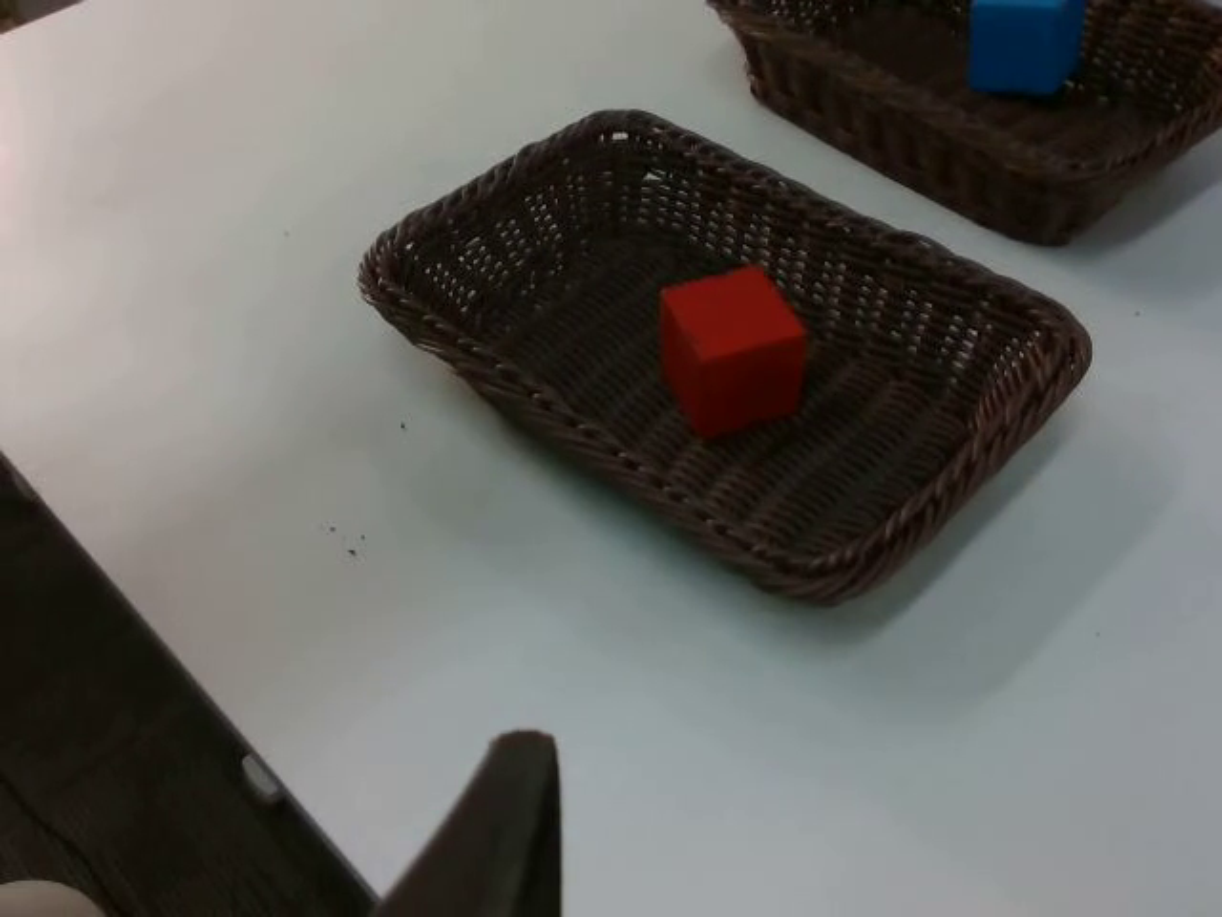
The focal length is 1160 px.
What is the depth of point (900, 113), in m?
0.612
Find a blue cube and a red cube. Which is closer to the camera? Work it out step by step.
Blue cube: pixel (1026, 42), depth ≈ 65.7 cm
Red cube: pixel (730, 348), depth ≈ 49.0 cm
Comparison: 49.0 < 65.7
Answer: red cube
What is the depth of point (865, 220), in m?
0.544
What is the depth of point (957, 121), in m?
0.589
